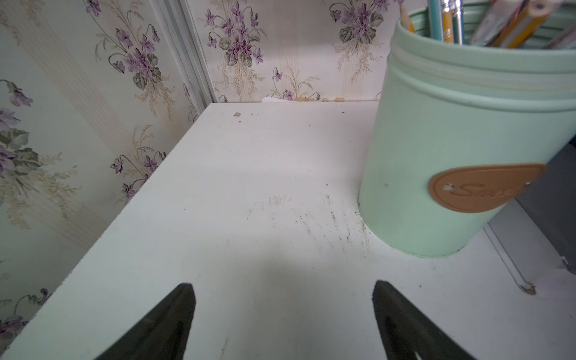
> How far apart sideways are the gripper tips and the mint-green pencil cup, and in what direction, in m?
Right by 0.090 m.
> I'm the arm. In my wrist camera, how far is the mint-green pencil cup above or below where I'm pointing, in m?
Up by 0.073 m.
